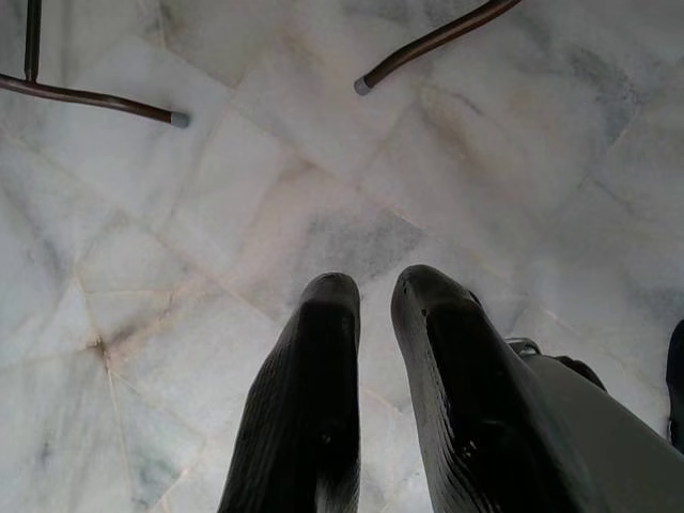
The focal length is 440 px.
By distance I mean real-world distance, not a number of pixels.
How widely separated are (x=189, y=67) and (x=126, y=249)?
1.173 feet

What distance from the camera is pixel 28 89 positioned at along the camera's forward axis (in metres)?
0.710

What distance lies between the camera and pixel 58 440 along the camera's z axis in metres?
0.792

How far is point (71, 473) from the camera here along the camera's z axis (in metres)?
0.782

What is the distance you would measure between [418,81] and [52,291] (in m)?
0.769

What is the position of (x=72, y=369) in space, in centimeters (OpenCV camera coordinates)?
(-50.7, 20.3, 79.6)

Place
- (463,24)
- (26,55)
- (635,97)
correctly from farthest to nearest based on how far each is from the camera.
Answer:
(26,55) → (635,97) → (463,24)

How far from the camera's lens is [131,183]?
2.636ft

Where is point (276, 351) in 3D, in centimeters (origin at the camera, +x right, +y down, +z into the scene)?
(-1.3, 1.8, 8.3)

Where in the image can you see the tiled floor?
[213, 193]

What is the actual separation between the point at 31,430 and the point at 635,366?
40.44 inches

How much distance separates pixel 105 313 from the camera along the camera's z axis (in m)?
0.789

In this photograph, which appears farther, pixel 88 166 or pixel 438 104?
pixel 88 166

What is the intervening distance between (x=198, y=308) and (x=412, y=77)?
527mm

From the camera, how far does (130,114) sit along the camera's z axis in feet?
2.699

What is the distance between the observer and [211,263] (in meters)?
0.748

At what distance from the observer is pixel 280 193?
0.732 m

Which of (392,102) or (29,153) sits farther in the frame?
(29,153)
